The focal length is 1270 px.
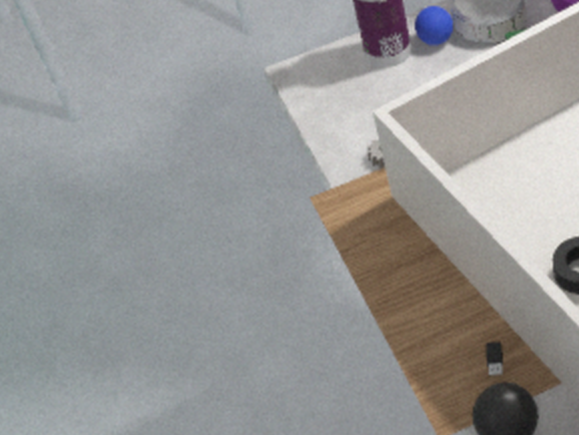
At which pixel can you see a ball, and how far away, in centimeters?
(505, 415), 104.3 centimeters

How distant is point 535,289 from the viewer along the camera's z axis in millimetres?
1055

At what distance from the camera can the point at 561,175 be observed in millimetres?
1275

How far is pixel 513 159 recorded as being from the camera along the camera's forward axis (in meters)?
1.30

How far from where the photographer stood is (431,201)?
3.923 feet

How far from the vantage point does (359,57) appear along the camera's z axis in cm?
146.7

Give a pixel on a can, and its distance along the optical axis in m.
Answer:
(489, 9), 1.424 m

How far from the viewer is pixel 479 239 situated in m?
1.12

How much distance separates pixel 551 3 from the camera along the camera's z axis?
1.46m
